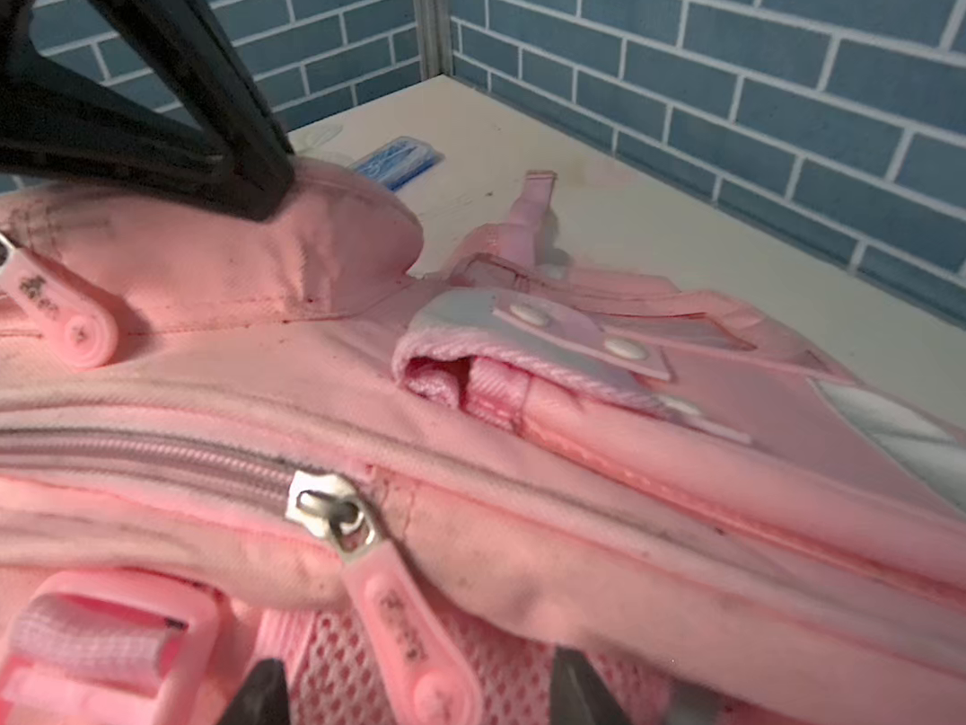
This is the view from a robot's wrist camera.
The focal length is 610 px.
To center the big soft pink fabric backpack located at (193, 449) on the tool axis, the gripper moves 0.04 meters to the left and 0.01 meters up.
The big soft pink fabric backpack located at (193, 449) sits 0.12 meters from the camera.
